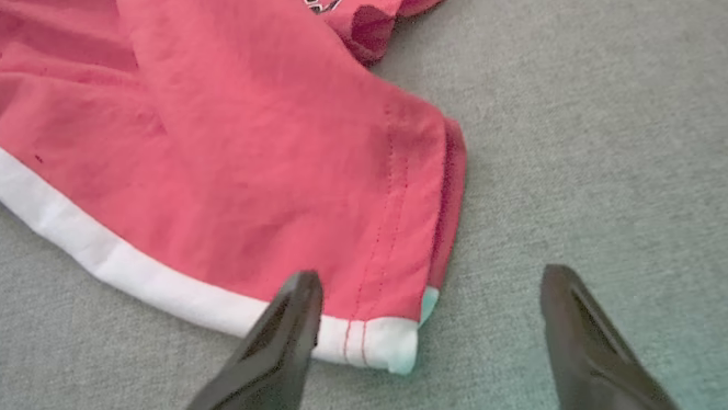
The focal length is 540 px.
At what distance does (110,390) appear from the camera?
15.8 cm

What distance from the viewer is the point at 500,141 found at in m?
0.176

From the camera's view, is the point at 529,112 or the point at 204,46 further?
the point at 204,46

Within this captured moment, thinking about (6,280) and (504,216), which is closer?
(504,216)

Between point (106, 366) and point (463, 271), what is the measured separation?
4.23 inches

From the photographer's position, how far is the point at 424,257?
0.480ft

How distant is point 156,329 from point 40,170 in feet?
0.274

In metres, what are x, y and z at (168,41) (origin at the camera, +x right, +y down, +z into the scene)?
(-0.079, -0.066, 0.235)

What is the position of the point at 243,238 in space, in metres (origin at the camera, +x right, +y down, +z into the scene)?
(-0.035, 0.010, 0.163)

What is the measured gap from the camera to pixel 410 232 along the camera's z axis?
153 millimetres

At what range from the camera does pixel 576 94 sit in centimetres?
18.2

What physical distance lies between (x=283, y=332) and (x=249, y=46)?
0.465 feet

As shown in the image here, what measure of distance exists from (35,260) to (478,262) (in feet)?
0.516

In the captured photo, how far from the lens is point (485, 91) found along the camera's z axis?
0.641ft

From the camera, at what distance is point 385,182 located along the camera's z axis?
0.545ft

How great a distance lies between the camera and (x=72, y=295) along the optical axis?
18.5 cm

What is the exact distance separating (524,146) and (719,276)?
0.229 ft

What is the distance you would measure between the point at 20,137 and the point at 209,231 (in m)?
0.101

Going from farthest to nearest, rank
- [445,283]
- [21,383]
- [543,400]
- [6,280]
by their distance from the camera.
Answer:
[6,280]
[21,383]
[445,283]
[543,400]

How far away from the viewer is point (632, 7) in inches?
8.25

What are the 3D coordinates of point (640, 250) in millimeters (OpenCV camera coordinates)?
(74, 12, 137)

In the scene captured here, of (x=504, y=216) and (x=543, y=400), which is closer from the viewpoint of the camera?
(x=543, y=400)

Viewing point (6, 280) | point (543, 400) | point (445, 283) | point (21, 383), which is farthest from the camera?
point (6, 280)
